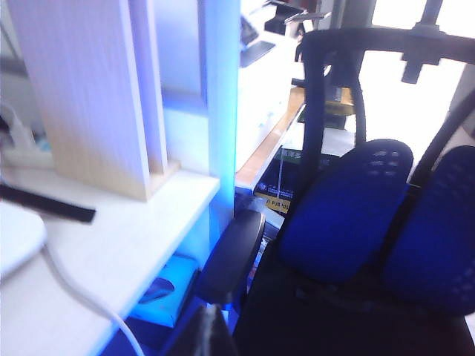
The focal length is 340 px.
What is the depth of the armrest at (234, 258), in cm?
63.9
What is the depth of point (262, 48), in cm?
79.3
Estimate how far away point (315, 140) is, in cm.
76.0
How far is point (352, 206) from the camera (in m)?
0.715
